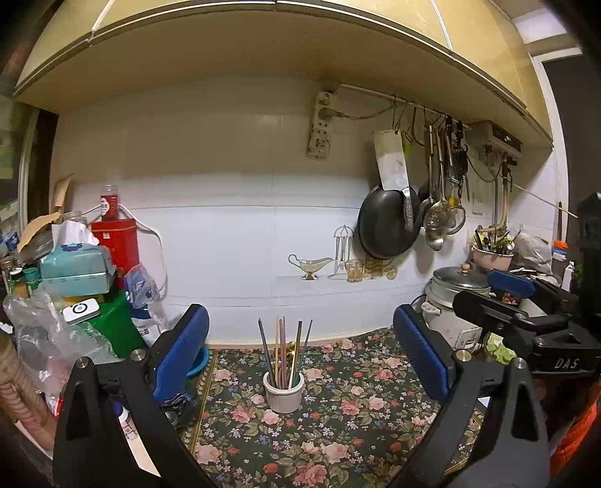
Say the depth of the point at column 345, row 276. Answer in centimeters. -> About 70 centimeters from the camera.
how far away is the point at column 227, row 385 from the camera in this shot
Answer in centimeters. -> Depth: 52 centimeters.
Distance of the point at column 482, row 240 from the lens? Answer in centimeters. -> Maybe 67 centimeters.
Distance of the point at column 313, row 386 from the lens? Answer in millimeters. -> 541 millimeters.
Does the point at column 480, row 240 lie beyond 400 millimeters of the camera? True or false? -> True
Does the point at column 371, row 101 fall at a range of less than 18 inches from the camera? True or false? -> False
